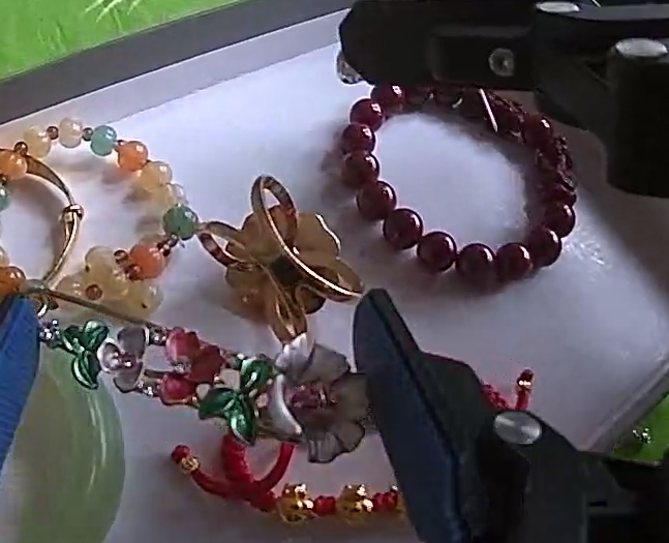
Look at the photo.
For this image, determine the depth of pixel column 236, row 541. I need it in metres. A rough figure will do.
About 0.14 metres.

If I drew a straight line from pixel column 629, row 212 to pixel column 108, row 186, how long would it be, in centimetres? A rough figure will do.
About 17 centimetres.

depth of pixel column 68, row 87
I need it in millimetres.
About 182 millimetres.

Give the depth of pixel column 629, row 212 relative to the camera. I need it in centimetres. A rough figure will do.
About 20 centimetres.

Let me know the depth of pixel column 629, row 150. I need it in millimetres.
About 79 millimetres.

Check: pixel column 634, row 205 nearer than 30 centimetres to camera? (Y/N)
Y.

